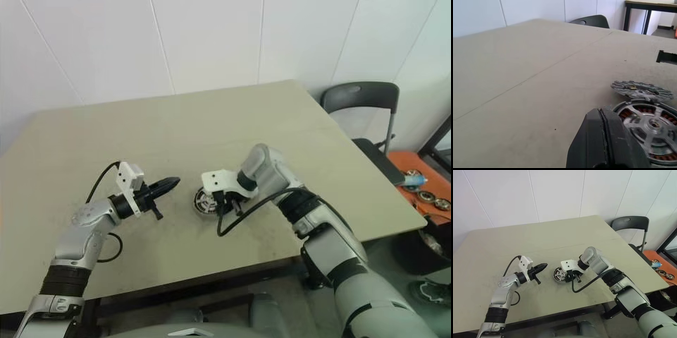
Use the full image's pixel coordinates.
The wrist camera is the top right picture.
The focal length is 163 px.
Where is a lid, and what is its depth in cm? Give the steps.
Pixel: (642, 89)
Edge pixels: (611, 86), (673, 96)
Apparent span = sqrt((673 - 611)^2 + (96 - 86)^2) = 63 px
True span: about 9.3 cm
Distance = focal length * true span / apparent span = 163 * 9.3 / 63 = 24.1 cm
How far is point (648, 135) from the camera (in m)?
0.15
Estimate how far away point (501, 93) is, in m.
0.26
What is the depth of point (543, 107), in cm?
22.9
